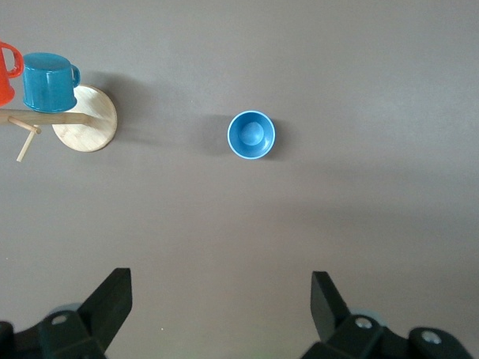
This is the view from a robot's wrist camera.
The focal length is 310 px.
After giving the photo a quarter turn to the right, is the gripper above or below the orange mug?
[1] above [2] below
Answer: [2]
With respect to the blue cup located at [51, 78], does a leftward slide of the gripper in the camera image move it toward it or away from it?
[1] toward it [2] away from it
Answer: [1]
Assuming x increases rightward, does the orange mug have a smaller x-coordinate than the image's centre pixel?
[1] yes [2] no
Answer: [1]
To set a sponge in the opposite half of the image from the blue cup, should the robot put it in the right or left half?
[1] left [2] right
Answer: [2]
